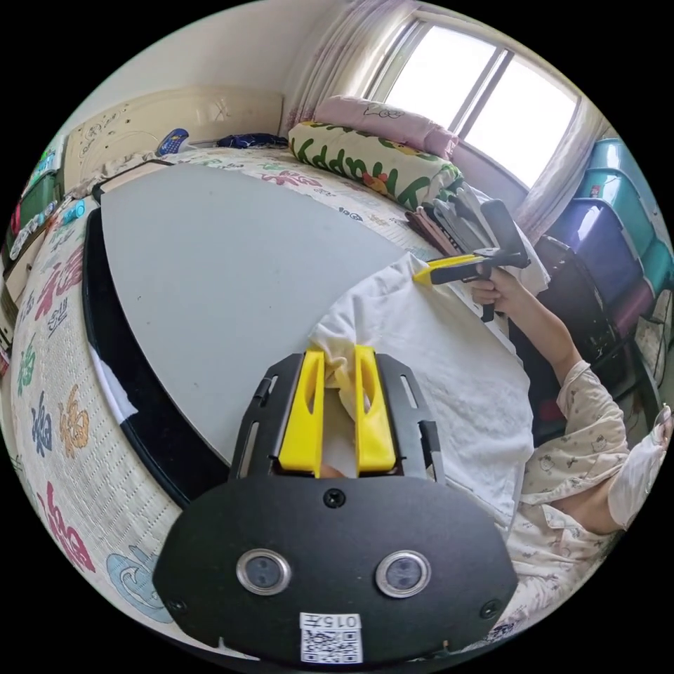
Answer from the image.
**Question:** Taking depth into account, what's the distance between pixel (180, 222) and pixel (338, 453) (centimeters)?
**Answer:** Approx. 72.4 cm.

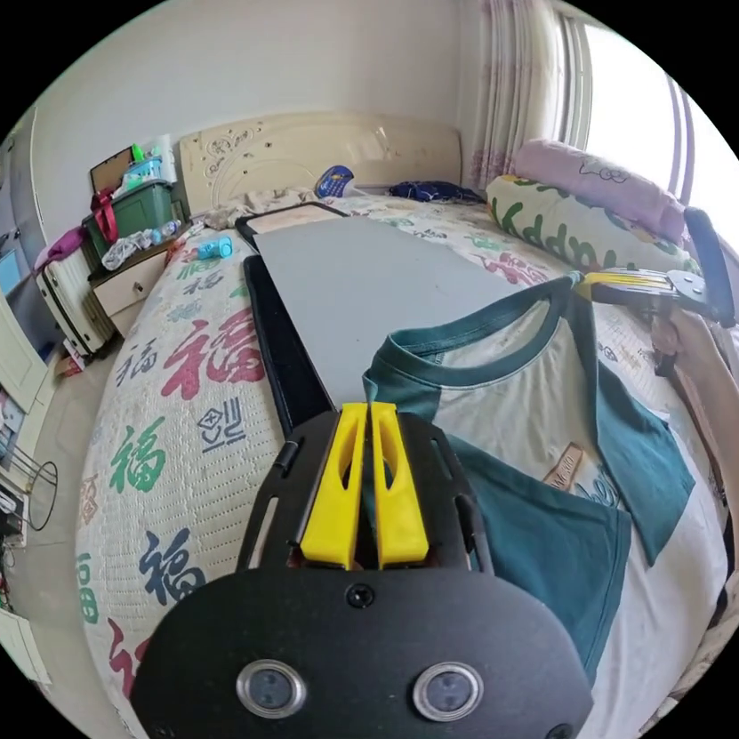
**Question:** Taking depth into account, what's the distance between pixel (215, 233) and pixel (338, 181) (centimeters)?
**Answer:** Approx. 151.2 cm.

